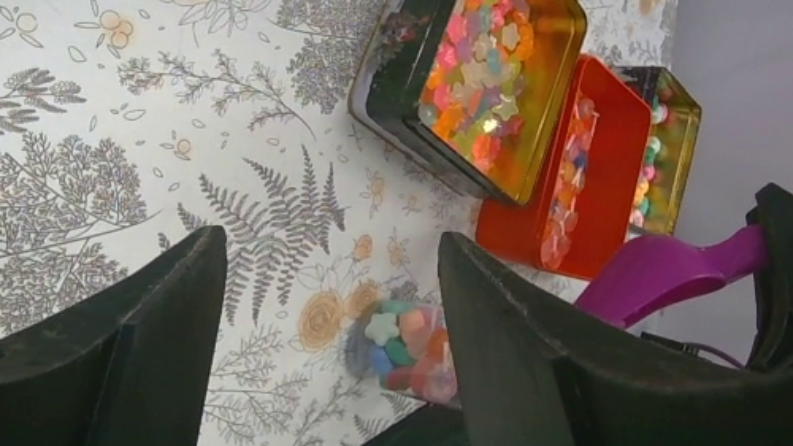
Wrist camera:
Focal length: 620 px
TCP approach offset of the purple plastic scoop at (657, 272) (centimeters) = 10
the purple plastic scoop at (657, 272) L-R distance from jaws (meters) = 0.19 to the right
